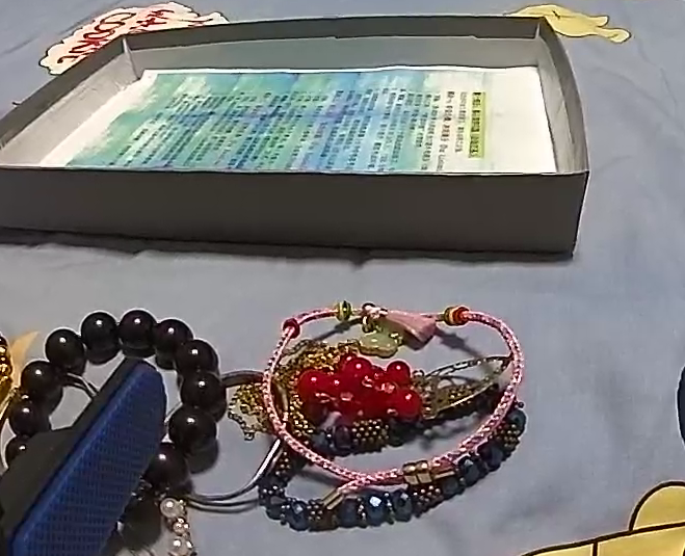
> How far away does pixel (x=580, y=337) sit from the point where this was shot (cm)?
It's about 19.9 cm away.
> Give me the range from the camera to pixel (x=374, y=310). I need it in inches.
Around 8.3 in.
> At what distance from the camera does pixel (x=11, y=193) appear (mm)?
That's 274 mm.
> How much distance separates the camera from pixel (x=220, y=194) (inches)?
That's 9.7 in.
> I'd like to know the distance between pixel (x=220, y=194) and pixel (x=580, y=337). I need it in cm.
Close to 14.3 cm.
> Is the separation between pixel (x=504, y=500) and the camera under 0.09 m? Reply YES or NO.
NO.
